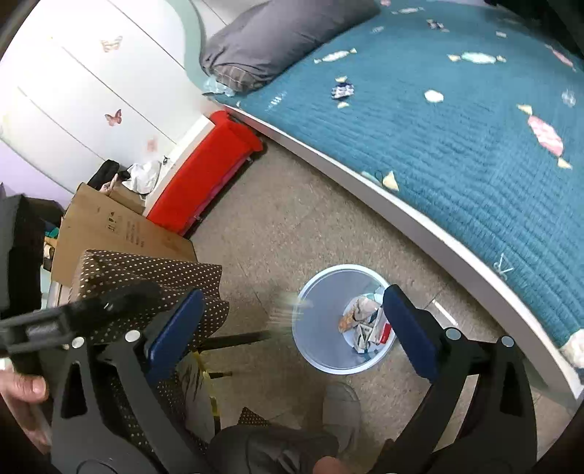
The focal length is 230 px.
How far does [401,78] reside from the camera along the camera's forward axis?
1.346 ft

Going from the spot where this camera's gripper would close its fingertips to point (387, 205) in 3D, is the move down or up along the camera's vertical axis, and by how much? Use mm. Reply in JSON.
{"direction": "up", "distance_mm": 72}

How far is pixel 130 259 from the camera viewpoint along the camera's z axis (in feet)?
1.05

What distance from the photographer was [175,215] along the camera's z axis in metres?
1.23

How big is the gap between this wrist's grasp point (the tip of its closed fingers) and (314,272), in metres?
0.71

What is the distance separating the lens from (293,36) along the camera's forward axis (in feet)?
2.18

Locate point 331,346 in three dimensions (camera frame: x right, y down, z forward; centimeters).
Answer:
(10.4, 34.0, 56.1)

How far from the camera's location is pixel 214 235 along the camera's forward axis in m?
1.26

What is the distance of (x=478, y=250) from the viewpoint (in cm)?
22.1

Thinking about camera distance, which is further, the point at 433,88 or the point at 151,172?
the point at 151,172

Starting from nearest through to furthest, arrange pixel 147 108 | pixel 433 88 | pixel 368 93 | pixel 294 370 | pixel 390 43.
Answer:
pixel 433 88, pixel 368 93, pixel 390 43, pixel 294 370, pixel 147 108

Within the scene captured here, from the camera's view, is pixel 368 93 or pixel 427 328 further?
pixel 368 93

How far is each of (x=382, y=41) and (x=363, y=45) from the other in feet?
0.24

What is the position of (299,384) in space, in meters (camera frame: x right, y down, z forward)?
(0.017, 0.563, 0.648)

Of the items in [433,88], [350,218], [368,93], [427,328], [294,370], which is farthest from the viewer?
[350,218]

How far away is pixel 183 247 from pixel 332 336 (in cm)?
102.9

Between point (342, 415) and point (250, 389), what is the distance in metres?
0.43

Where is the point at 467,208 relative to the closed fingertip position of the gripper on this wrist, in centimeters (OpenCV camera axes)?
(23.3, -5.9, 10.8)

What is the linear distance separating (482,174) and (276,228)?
863 mm

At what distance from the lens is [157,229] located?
1132mm

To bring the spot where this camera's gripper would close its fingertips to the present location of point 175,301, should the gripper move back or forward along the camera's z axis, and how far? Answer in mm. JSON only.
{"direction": "forward", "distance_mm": 192}

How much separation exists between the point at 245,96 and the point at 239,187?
0.59 metres

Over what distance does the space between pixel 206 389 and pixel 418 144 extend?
0.57m

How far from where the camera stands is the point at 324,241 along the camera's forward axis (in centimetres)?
85.6

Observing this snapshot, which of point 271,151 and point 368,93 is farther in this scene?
point 271,151

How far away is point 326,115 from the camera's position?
49.0cm

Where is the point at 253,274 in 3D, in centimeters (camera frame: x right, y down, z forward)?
(-18.3, 21.8, 97.9)
